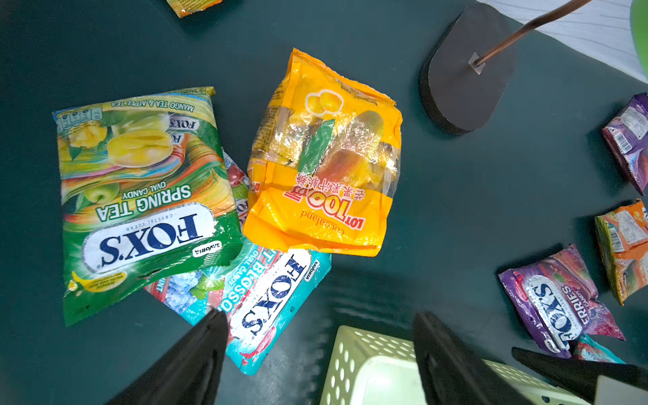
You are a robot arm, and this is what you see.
Of point (x=483, y=29) and the teal candy bag at pixel (x=270, y=298), which is a longer way from the camera? point (x=483, y=29)
Of point (x=323, y=370) and point (x=193, y=147), which is a longer way from the camera? point (x=323, y=370)
From the camera's point of view, is point (x=162, y=126) more than 500mm away? True or false? false
How much distance separates the camera from point (x=310, y=220)? Roughly is fine. 207mm
Report the depth value at point (x=246, y=342). Roughly is fine. 207mm
